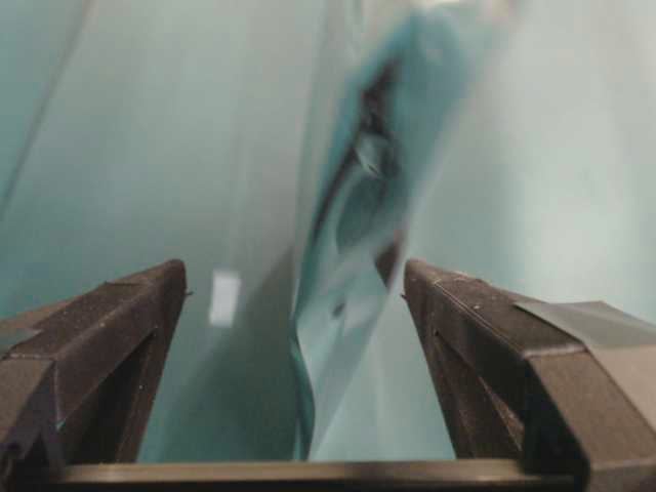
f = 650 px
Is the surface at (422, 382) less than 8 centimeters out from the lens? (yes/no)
no

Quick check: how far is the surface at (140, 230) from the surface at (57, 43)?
120 millimeters

